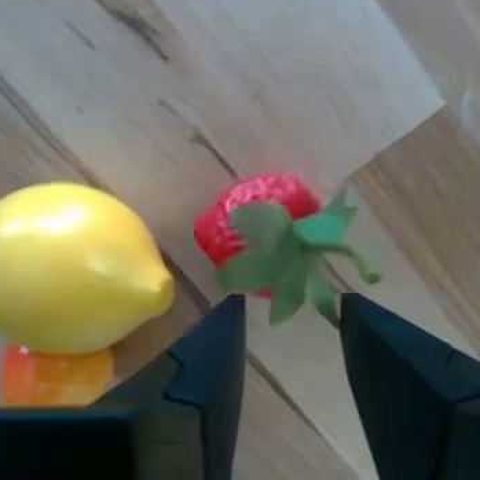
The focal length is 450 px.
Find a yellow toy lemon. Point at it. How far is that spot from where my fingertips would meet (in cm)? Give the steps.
Where the fingertips would meet: at (302, 310), depth ≈ 10.9 cm
Yellow toy lemon: at (62, 266), depth ≈ 10.3 cm
Forward = object depth - fingertip depth = 10.3 - 10.9 = -0.6 cm
Right of the fingertips ≈ -5.6 cm
Down from the fingertips ≈ -1.1 cm
Straight-line distance = √(forward² + right² + down²) = √((-0.6)² + (-5.6)² + (-1.1)²) = 5.7 cm
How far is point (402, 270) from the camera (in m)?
0.129
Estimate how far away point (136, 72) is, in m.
0.123
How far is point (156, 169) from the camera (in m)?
0.130
